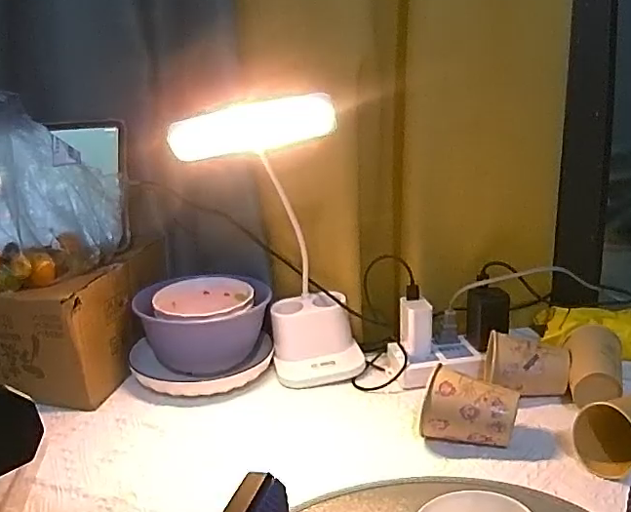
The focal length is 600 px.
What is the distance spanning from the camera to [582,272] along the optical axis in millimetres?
700

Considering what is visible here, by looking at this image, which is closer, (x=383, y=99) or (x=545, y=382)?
(x=545, y=382)

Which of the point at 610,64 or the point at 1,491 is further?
the point at 610,64

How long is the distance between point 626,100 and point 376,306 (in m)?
0.408

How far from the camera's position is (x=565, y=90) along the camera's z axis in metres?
0.590

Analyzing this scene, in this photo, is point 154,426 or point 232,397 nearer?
point 154,426

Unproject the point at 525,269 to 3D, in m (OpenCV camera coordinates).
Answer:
(0.247, 0.014, 0.680)

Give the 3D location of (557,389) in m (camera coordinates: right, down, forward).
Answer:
(0.250, 0.139, 0.579)

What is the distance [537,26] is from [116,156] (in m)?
0.533

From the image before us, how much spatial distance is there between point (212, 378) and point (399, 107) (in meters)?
0.363

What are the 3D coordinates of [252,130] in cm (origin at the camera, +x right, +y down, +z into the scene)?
(-6.0, -11.3, 53.7)

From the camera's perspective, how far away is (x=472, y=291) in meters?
0.669

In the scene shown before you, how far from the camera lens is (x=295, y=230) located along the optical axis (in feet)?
2.169

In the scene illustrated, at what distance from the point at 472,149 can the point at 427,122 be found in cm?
5.8

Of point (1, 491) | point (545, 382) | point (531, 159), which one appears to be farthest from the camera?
point (531, 159)

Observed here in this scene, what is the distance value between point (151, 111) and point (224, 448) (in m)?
0.437

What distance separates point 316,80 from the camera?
62.0 centimetres

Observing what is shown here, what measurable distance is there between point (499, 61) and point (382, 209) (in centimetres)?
21.8

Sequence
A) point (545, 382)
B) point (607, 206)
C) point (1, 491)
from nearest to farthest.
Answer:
point (1, 491) → point (545, 382) → point (607, 206)

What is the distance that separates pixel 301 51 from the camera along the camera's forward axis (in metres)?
0.612

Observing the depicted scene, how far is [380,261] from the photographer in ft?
2.333

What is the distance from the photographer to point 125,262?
2.279ft

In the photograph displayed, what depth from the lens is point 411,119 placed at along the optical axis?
0.643 m
